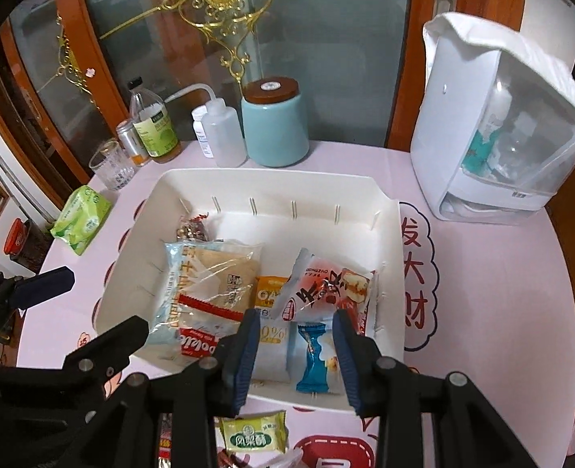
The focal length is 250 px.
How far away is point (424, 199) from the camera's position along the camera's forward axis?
0.363 meters

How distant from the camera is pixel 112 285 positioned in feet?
0.768

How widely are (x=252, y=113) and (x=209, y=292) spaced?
0.263 m

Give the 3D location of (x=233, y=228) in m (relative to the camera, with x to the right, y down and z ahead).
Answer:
(-0.080, -0.008, 0.357)

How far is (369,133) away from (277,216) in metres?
0.284

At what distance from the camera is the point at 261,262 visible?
0.324 m

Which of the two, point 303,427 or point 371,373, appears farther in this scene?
point 303,427

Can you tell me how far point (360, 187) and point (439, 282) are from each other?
0.549 ft

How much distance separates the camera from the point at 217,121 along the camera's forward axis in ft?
1.176

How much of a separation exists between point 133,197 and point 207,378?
0.480 m

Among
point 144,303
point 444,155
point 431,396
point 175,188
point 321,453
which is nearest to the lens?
point 431,396

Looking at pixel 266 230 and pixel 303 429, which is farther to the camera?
pixel 266 230

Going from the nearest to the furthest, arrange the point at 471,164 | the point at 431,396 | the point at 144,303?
the point at 431,396 < the point at 471,164 < the point at 144,303

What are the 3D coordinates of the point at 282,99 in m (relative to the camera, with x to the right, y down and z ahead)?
(-0.009, -0.197, 0.326)

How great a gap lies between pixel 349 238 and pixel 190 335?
0.235 m

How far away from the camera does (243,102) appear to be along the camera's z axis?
34.6cm

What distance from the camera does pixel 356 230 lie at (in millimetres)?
338

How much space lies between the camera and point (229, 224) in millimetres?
362

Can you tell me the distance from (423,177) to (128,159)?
23.24 inches

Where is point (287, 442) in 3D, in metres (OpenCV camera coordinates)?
(-0.002, 0.225, 0.200)

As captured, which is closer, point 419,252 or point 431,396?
point 431,396

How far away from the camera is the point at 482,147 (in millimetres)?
239

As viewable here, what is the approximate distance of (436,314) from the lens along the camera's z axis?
10.29 inches
